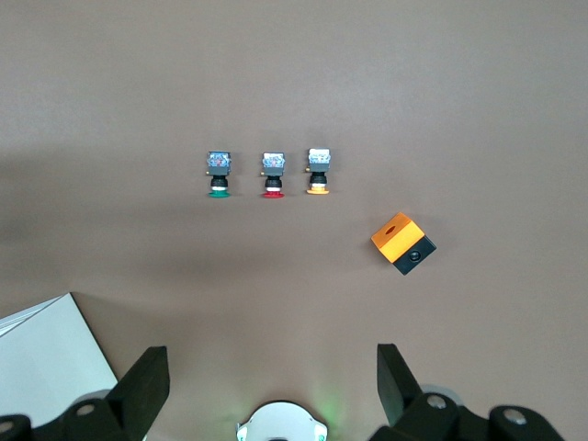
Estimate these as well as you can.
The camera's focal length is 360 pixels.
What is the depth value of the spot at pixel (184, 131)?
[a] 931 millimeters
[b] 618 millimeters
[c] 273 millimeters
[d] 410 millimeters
[b]

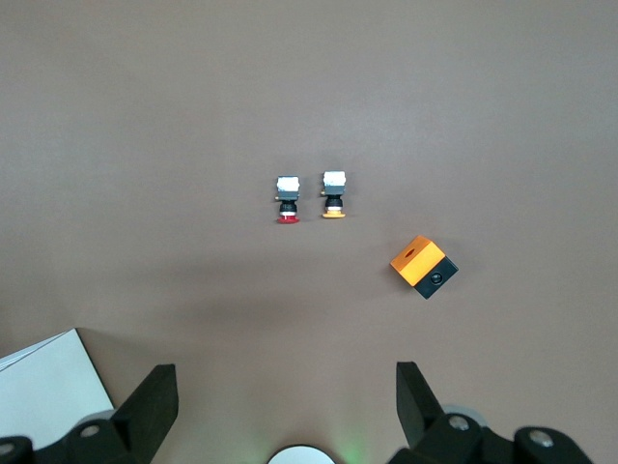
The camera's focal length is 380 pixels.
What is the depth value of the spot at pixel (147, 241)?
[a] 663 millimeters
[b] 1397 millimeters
[a]

